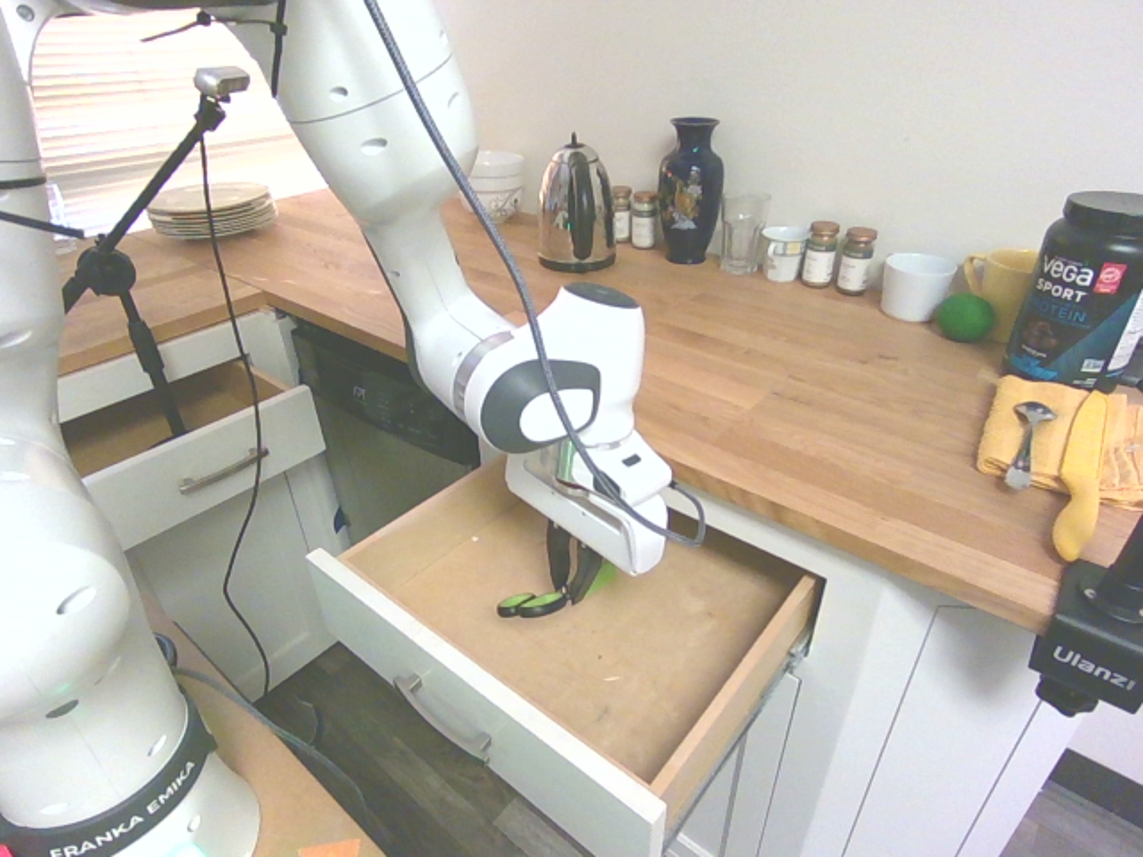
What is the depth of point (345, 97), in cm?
37.0
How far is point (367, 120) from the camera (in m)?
0.378
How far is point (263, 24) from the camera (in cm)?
34.7
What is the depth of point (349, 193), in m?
0.420
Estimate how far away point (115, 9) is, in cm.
31.7
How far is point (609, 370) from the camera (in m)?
0.588
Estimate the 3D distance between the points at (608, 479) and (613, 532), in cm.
6.7
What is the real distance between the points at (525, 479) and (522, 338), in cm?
21.7
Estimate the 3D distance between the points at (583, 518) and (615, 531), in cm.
4.3
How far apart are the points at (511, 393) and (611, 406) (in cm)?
11.3
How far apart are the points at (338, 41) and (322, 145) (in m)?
0.059
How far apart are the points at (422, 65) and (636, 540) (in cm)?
41.6
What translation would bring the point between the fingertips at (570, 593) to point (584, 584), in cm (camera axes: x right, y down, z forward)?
1.5, -1.6, -2.8
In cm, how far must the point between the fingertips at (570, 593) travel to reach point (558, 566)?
3.9
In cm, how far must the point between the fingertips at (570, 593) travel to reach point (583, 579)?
4.9
